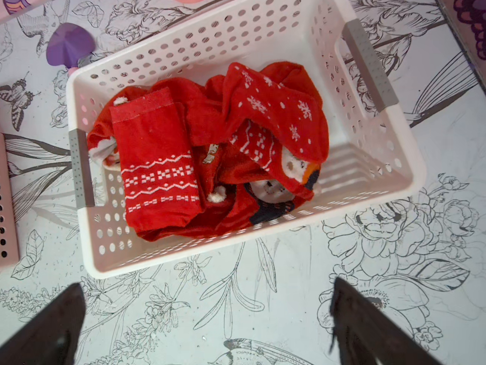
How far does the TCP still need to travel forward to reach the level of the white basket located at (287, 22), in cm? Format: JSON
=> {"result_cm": 26.5}
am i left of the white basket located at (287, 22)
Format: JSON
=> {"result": true}
